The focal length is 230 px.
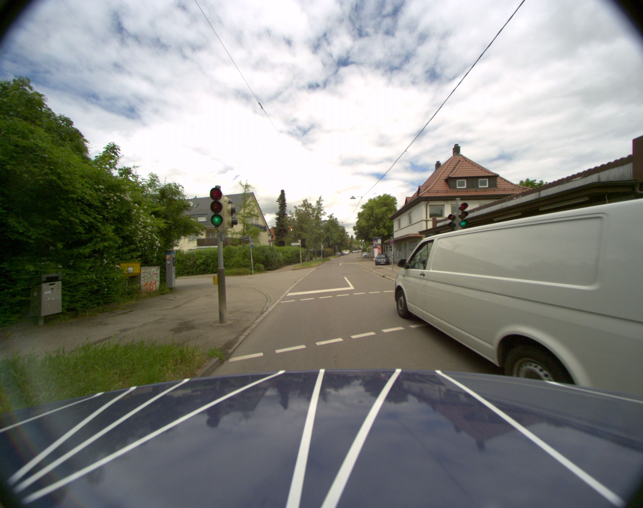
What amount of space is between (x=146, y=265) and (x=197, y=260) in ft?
69.0

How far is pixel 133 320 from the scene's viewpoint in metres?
6.20

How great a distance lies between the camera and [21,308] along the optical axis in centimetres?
463

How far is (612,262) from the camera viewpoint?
1550 mm

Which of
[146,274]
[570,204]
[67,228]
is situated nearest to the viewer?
[67,228]

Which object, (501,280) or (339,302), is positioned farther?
(339,302)

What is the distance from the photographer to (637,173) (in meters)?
6.05

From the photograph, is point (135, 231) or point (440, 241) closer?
point (135, 231)

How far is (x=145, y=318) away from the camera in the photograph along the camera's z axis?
21.1 ft

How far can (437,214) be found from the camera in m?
26.1

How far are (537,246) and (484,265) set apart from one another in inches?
21.5

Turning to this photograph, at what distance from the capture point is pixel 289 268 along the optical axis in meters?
27.7

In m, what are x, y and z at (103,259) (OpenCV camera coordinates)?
(-6.18, 0.09, 6.35)

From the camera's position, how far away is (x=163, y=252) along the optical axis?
11011 mm

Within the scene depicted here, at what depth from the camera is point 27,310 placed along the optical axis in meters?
4.62

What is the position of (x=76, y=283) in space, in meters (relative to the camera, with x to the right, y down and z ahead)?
(-6.05, 0.66, 5.54)

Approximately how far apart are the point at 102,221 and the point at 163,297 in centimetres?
430

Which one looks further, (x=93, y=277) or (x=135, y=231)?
(x=135, y=231)

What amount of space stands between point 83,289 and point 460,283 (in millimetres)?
8355

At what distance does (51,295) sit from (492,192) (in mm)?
27745

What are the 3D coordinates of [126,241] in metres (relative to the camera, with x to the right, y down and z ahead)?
(-6.70, -0.52, 7.70)

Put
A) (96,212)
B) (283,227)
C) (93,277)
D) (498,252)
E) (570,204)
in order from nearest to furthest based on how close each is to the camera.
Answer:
(498,252)
(96,212)
(93,277)
(570,204)
(283,227)

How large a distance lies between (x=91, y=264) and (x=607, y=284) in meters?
9.46
